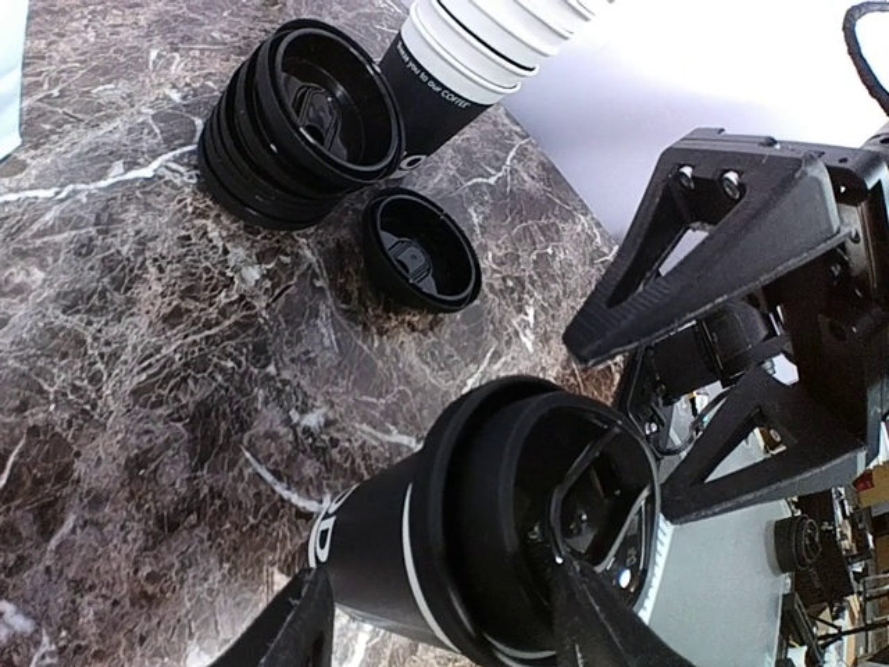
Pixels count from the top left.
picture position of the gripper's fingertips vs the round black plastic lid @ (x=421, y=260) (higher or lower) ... lower
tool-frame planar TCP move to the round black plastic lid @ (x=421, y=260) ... left: 1.1 centimeters, up: 0.8 centimeters
